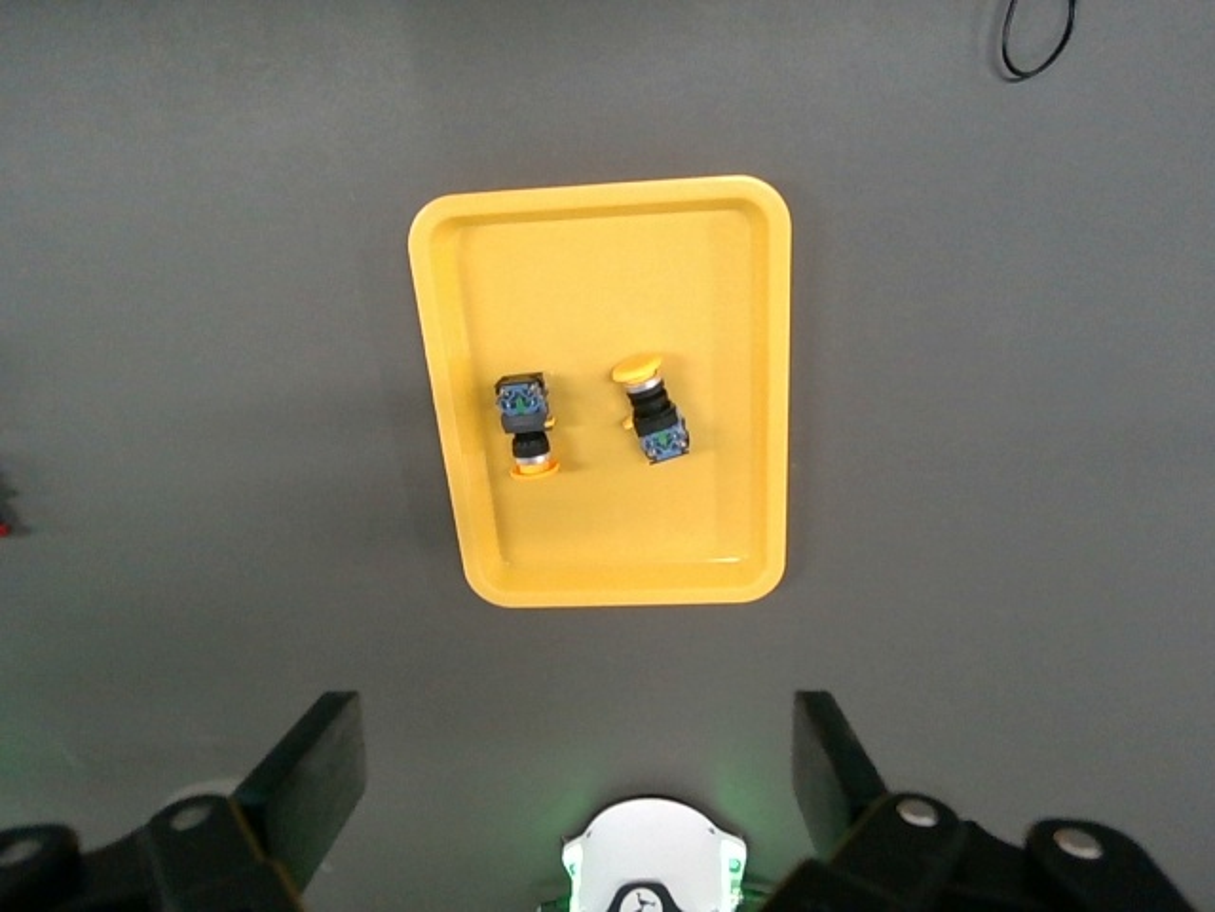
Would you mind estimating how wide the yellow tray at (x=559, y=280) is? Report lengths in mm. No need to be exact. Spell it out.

two hundred sixty-three millimetres

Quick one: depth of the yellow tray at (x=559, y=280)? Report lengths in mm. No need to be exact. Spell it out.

five hundred forty-six millimetres

